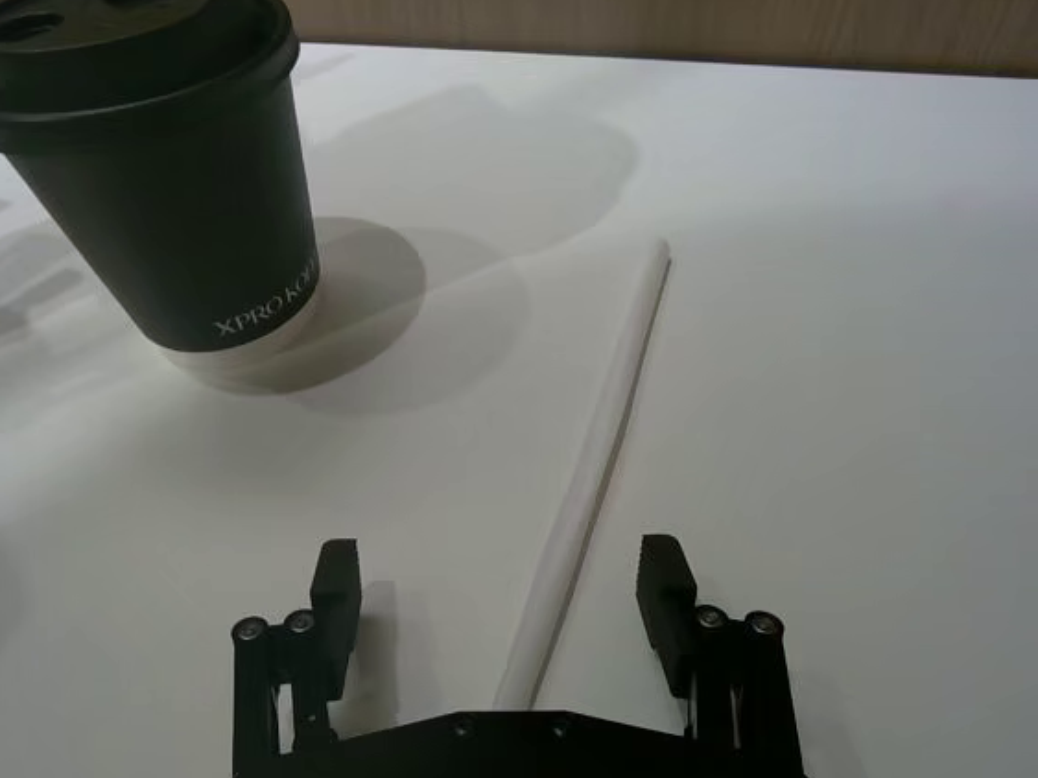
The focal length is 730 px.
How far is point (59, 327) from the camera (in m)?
0.27
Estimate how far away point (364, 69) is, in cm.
39.0
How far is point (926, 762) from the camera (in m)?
0.15
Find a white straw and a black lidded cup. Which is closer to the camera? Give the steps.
White straw: at (601, 443), depth ~ 20.9 cm
Black lidded cup: at (155, 163), depth ~ 17.5 cm
Depths: 17.5 < 20.9
Answer: black lidded cup
